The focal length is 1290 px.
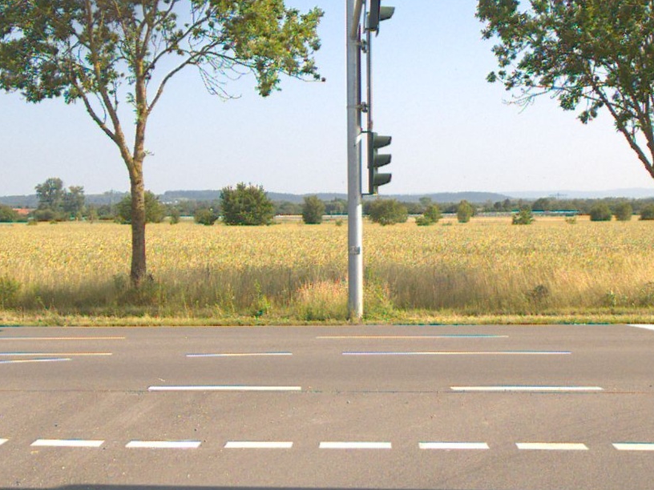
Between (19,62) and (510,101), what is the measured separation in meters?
13.3

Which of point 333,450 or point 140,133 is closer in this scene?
point 333,450

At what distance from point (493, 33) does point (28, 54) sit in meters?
12.9

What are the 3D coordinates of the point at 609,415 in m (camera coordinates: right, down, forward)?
(2.36, 1.35, 10.78)

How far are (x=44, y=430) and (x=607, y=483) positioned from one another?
4379mm

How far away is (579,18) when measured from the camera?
32.0 metres

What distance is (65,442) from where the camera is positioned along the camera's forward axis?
9.29 meters

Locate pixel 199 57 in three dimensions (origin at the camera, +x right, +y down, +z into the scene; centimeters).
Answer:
(-333, -467, 3375)

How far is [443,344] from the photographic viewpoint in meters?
18.2

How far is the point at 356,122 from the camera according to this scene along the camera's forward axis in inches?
983

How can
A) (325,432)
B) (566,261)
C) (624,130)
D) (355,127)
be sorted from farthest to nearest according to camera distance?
(566,261) → (624,130) → (355,127) → (325,432)

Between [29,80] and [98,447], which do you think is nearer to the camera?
[98,447]

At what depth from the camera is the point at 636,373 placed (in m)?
14.2

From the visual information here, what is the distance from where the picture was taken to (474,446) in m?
9.15

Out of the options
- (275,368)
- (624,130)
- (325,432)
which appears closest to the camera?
(325,432)

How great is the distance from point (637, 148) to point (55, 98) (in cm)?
1649

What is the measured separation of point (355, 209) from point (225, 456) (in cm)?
1623

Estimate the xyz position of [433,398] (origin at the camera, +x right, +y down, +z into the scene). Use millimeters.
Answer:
(985, 1343, 11915)

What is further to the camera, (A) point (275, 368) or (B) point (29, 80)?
(B) point (29, 80)

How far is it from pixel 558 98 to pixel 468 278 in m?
6.38

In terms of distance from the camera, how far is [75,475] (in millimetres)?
8109

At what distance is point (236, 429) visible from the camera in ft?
32.7

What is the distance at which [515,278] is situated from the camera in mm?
36935
